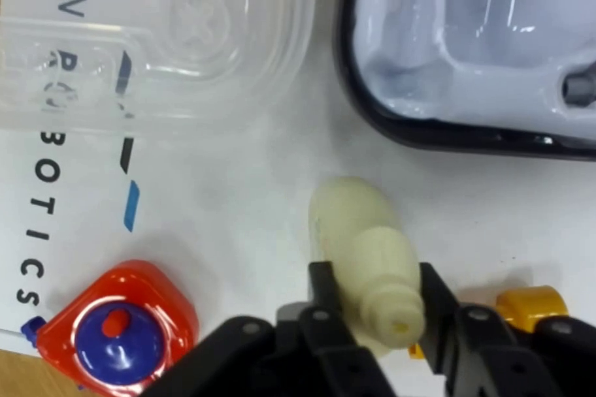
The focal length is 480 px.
width of the bottle?
A. 1.8 in B. 3.1 in C. 1.1 in D. 5.2 in
C. 1.1 in
Find the real distance, not the image one, between the bottle located at (362, 249) and the case located at (495, 98).
A. 24.6 in B. 2.5 in C. 5.4 in D. 11.5 in
B. 2.5 in
Depth of the bottle from the viewer?
A. 10.6 in B. 18.7 in C. 6.0 in D. 32.9 in
C. 6.0 in
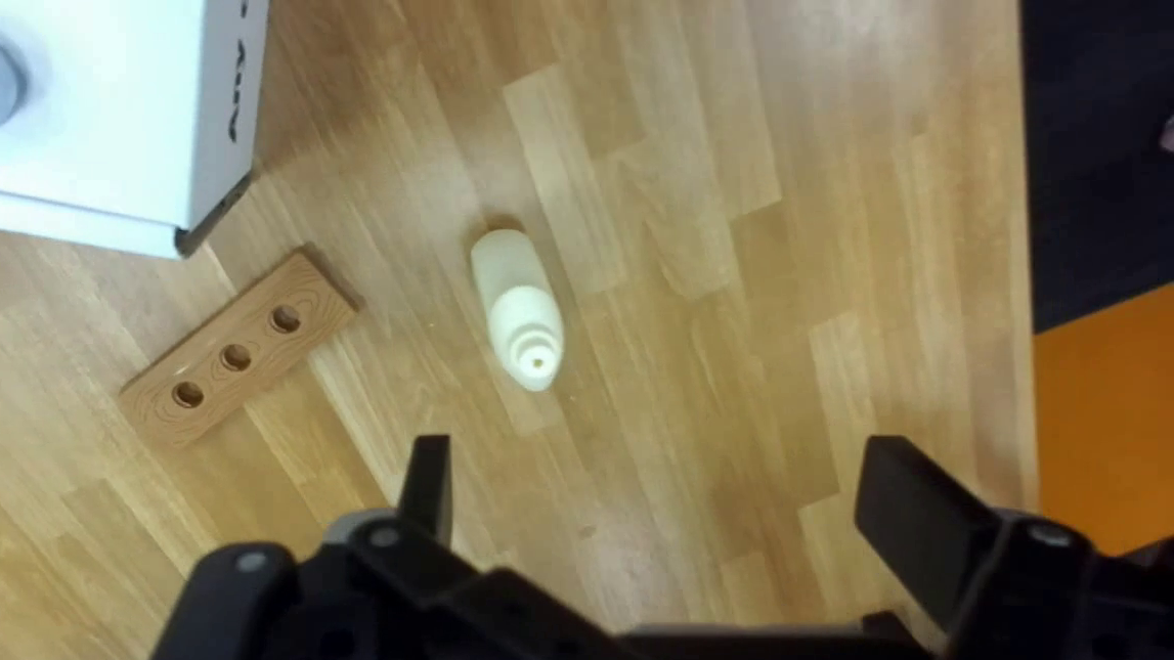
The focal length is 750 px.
width of the flat brown wood-grained strip?
A. 3.4 in B. 1.6 in
B. 1.6 in
Depth of the flat brown wood-grained strip from the viewer?
A. 13.4 in B. 6.7 in C. 27.1 in D. 3.3 in
A. 13.4 in
